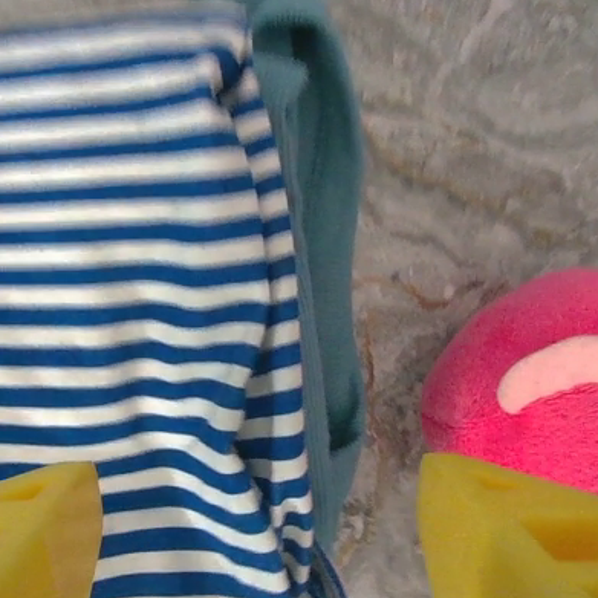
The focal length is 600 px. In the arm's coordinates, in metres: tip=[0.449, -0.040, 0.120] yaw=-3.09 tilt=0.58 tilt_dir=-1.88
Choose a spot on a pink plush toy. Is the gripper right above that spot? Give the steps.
Pink plush toy: pixel (571, 383)
Spot straight below the gripper: (221, 441)
Error right in the image ≈ 0.090 m
Error up in the image ≈ 0.008 m
Image right, in the arm's axes = (cos(yaw), sin(yaw)) = (cos(-3.09), sin(-3.09)) = (-0.999, -0.052)
Image up, in the arm's axes = (-sin(yaw), cos(yaw)) = (0.052, -0.999)
Move = error right * image right + error up * image up = 0.090 * (-0.999, -0.052) + 0.008 * (0.052, -0.999) = (-0.089, -0.013) m
New position = tip + move = (0.449, -0.040) + (-0.089, -0.013) = (0.360, -0.053) m
Length of the move = sqrt((-0.089)^2 + (-0.013)^2) = 0.090 m
Lined up (within 0.02 m)? 0.090 >= 0.02, so no
